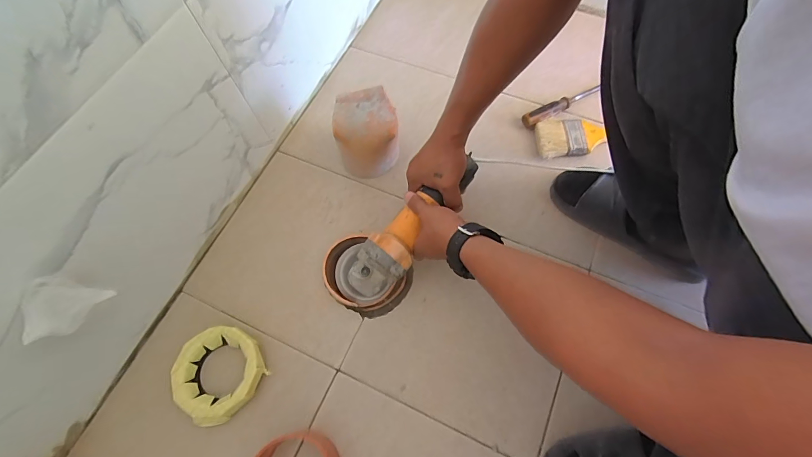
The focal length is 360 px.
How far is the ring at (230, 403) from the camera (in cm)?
52.5
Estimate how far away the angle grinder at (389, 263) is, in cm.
53.6
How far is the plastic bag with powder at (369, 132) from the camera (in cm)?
61.6
